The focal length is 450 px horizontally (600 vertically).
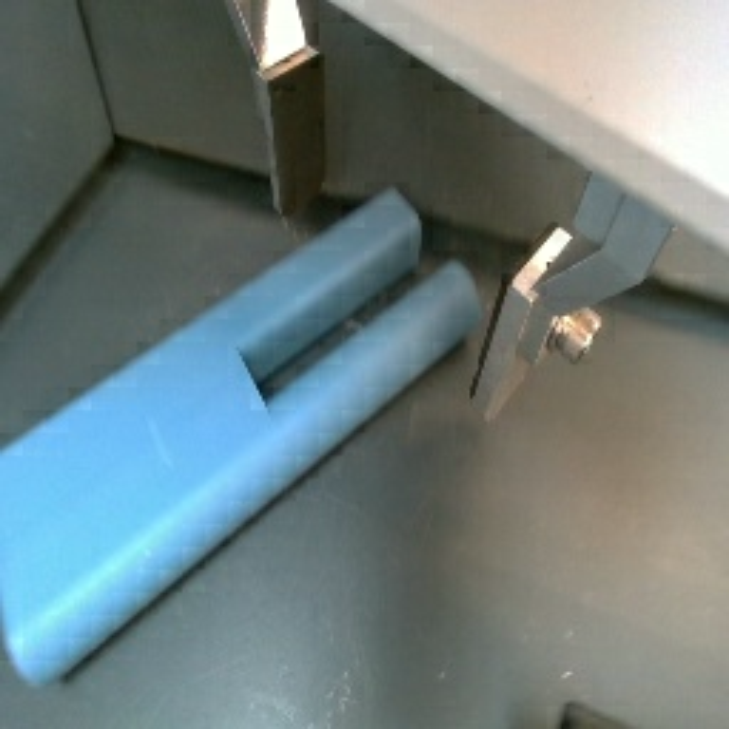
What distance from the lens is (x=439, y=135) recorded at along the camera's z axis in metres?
0.172

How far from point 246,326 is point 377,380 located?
44 mm

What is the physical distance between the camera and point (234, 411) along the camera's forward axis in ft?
0.429

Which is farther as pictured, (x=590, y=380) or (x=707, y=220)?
(x=590, y=380)

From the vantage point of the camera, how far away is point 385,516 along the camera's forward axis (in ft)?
0.450

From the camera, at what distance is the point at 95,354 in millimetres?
167

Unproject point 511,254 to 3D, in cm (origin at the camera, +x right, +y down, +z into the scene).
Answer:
(6.3, -3.4, 18.0)

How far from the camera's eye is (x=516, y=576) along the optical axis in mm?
128

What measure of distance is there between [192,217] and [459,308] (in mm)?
123

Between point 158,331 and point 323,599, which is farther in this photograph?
point 158,331

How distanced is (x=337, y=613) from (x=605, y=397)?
4.13 inches

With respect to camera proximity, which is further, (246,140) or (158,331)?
(246,140)

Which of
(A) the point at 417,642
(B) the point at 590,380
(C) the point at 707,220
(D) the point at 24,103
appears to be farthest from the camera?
(D) the point at 24,103

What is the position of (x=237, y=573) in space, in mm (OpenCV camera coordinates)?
(-35, 46, 131)

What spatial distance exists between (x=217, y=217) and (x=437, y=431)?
0.394ft

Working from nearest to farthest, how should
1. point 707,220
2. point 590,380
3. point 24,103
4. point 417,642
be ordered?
point 707,220
point 417,642
point 590,380
point 24,103

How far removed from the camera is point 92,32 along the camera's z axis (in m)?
0.208

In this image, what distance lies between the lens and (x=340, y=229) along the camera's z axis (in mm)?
163

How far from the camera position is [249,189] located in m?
0.205

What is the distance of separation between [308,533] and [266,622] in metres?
0.022

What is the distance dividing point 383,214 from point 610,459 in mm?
100

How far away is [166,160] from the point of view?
0.215 metres

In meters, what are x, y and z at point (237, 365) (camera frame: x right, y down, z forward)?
(-0.037, 0.000, 0.138)
